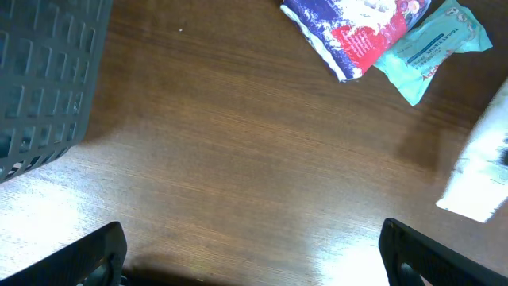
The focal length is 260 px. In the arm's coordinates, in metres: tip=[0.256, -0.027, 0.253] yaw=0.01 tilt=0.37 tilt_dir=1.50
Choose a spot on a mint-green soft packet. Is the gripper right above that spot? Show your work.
Mint-green soft packet: at (450, 32)
Spot straight below the gripper: (248, 151)
Error right in the image ≈ 0.240 m
Error up in the image ≈ 0.150 m
Image right, in the arm's axes = (cos(yaw), sin(yaw)) = (cos(0.01), sin(0.01)) = (1.000, 0.010)
Image up, in the arm's axes = (-sin(yaw), cos(yaw)) = (-0.010, 1.000)
Move = error right × image right + error up × image up = 0.240 × (1.000, 0.010) + 0.150 × (-0.010, 1.000) = (0.238, 0.152) m
New position = tip + move = (0.256, -0.027) + (0.238, 0.152) = (0.494, 0.125) m
Length of the move = √(0.238² + 0.152²) = 0.282 m
Lined up (within 0.02 m)? 0.282 ≥ 0.02, so no
